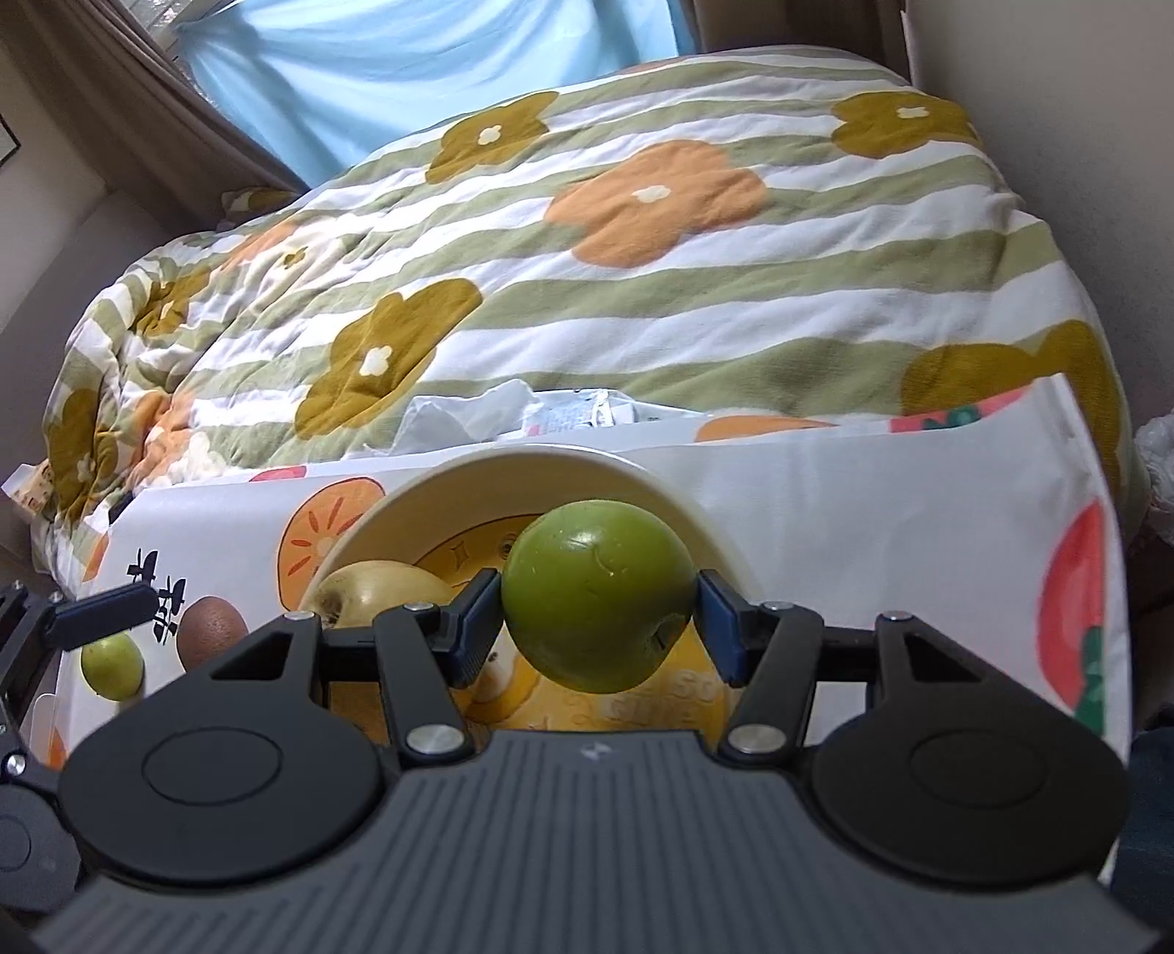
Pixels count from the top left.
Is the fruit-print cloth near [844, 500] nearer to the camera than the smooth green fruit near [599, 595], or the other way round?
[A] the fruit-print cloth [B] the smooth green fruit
[B]
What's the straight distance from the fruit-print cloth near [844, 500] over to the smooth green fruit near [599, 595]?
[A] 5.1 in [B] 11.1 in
[A]
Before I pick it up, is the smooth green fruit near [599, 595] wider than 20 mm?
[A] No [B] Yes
[B]
